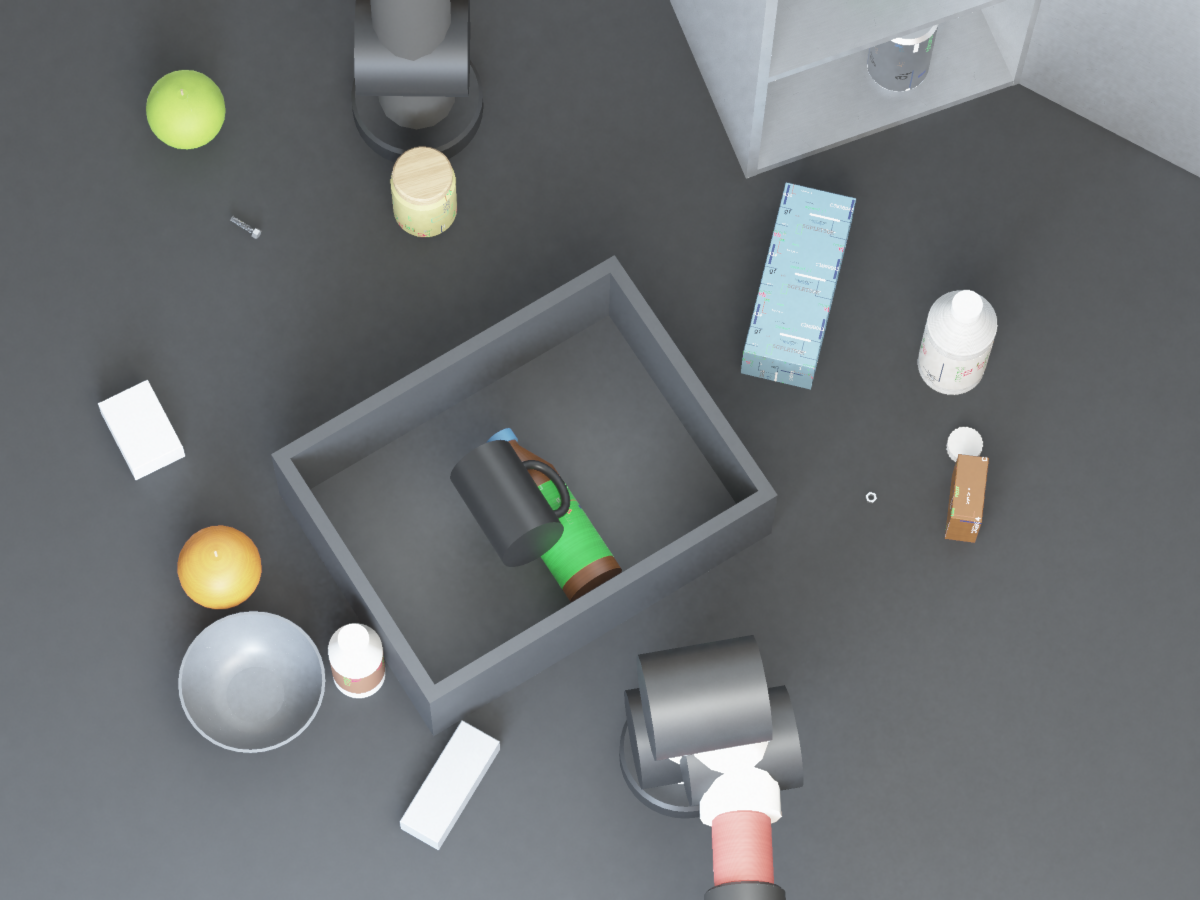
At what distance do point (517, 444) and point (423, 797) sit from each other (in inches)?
14.76

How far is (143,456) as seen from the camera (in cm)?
390.9

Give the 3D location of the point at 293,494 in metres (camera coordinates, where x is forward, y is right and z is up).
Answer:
(3.826, -0.303, -0.044)

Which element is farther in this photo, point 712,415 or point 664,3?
point 664,3

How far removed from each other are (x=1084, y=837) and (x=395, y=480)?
778 millimetres

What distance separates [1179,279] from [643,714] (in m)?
0.770

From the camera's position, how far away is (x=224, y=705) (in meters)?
3.850

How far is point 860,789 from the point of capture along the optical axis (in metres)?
3.833

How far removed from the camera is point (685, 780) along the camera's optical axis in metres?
3.656

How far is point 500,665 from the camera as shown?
3762 millimetres

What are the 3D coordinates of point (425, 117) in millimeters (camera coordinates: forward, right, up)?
(4005, -180, 344)

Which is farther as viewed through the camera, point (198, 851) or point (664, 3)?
point (664, 3)

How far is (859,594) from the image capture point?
3901mm

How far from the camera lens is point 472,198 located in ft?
13.256

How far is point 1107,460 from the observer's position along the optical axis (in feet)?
12.963

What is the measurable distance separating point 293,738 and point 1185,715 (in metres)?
0.886
